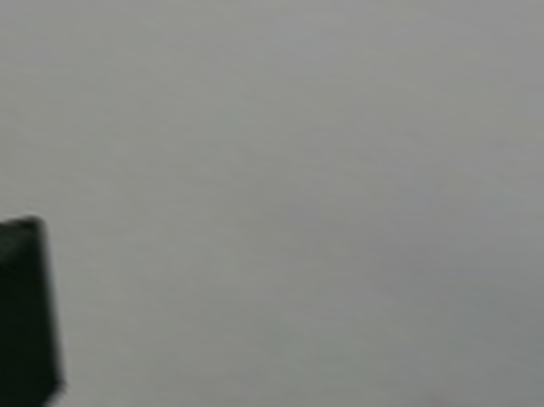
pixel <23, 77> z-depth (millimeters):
235
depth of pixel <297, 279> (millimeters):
181
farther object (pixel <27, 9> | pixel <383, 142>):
pixel <27, 9>
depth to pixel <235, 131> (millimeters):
217
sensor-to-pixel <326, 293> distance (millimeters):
177
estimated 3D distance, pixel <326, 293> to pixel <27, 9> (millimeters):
150
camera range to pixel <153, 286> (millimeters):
180
